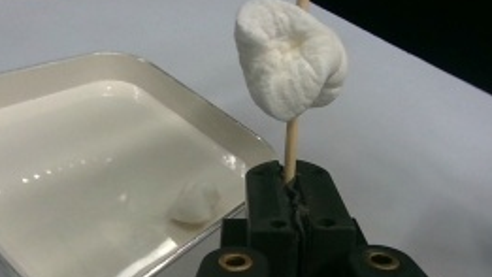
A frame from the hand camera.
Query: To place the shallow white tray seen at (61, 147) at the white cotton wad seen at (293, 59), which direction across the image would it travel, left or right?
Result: right
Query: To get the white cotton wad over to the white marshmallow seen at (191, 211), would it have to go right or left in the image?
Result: left
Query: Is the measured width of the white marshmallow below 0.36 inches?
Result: no
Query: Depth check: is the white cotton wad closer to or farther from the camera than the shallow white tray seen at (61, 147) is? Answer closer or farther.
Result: closer
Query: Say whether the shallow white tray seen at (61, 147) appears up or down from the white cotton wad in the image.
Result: down
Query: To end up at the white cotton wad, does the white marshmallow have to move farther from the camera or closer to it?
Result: closer
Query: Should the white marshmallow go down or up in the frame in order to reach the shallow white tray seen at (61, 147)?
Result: up
